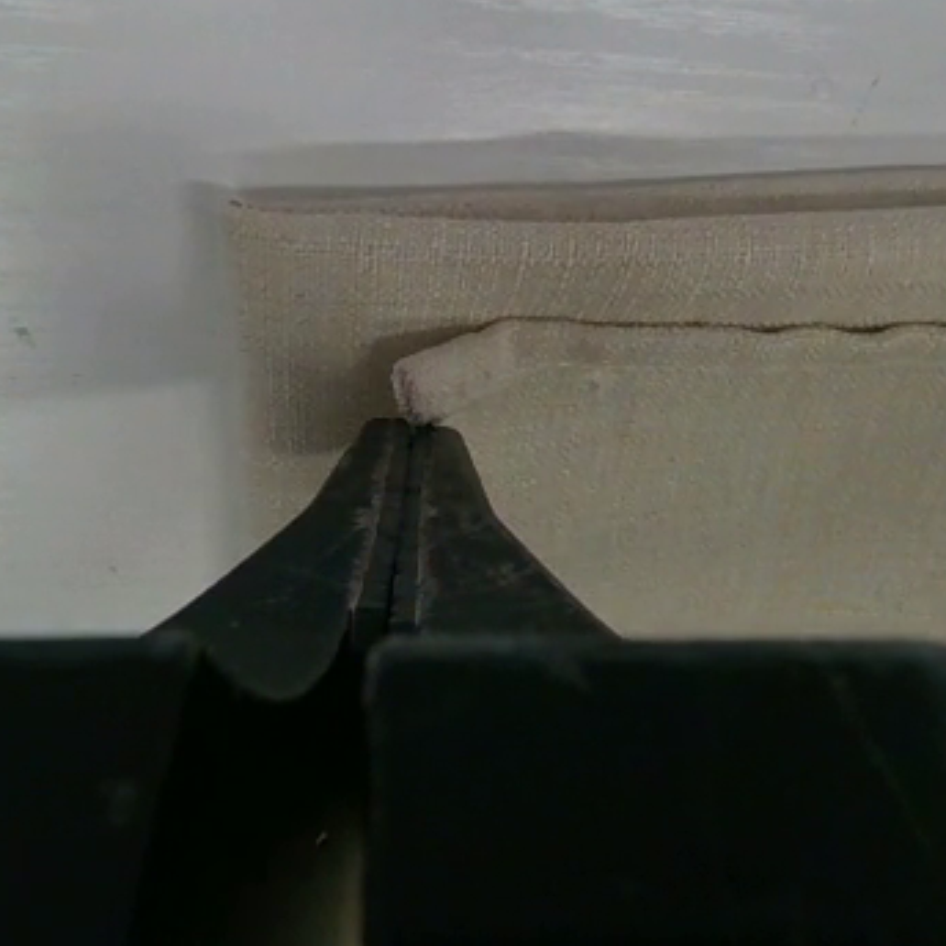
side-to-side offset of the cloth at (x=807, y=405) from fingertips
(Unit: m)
right 0.062
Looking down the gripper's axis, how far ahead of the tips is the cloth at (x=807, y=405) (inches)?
0.7
